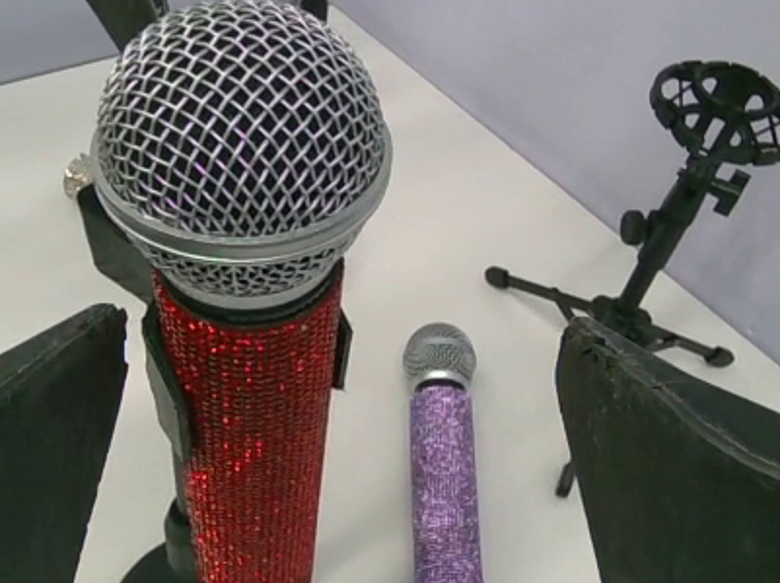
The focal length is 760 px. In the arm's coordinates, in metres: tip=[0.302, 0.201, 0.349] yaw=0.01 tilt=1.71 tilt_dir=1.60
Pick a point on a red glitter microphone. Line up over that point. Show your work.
Red glitter microphone: at (242, 142)
Spot straight below the gripper: (336, 329)
Error right in the picture ≈ -0.019 m
Error up in the picture ≈ -0.006 m (measured parallel to the ground, though from here the point appears above the landing spot)
Picture right, in the arm's axes = (cos(yaw), sin(yaw)) = (cos(0.01), sin(0.01)) = (1.000, 0.010)
Picture up, in the arm's axes = (-sin(yaw), cos(yaw)) = (-0.010, 1.000)
Move = error right × picture right + error up × picture up = -0.019 × (1.000, 0.010) + (-0.006) × (-0.010, 1.000) = (-0.019, -0.006) m
New position = tip + move = (0.302, 0.201) + (-0.019, -0.006) = (0.283, 0.195) m
Length of the move = √((-0.019)² + (-0.006)²) = 0.01992 m
Lined up already (within 0.02 m)? 0.01992 < 0.02, so yes
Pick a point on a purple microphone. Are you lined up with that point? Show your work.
Purple microphone: at (440, 360)
Spot straight below the gripper: (336, 329)
Error right in the picture ≈ 0.094 m
Error up in the picture ≈ 0.221 m (measured parallel to the ground, though from here the point appears below the landing spot)
Picture right, in the arm's axes = (cos(yaw), sin(yaw)) = (cos(0.01), sin(0.01)) = (1.000, 0.010)
Picture up, in the arm's axes = (-sin(yaw), cos(yaw)) = (-0.010, 1.000)
Move = error right × picture right + error up × picture up = 0.094 × (1.000, 0.010) + 0.221 × (-0.010, 1.000) = (0.092, 0.222) m
New position = tip + move = (0.302, 0.201) + (0.092, 0.222) = (0.394, 0.423) m
Length of the move = √(0.092² + 0.222²) = 0.240 m
Lined up (within 0.02 m)? 0.240 ≥ 0.02, so no
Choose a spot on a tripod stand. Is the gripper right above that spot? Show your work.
Tripod stand: at (726, 113)
Spot straight below the gripper: (336, 329)
Error right in the picture ≈ 0.255 m
Error up in the picture ≈ 0.311 m
Picture right, in the arm's axes = (cos(yaw), sin(yaw)) = (cos(0.01), sin(0.01)) = (1.000, 0.010)
Picture up, in the arm's axes = (-sin(yaw), cos(yaw)) = (-0.010, 1.000)
Move = error right × picture right + error up × picture up = 0.255 × (1.000, 0.010) + 0.311 × (-0.010, 1.000) = (0.252, 0.314) m
New position = tip + move = (0.302, 0.201) + (0.252, 0.314) = (0.554, 0.515) m
Length of the move = √(0.252² + 0.314²) = 0.403 m
Lined up (within 0.02 m)? 0.403 ≥ 0.02, so no
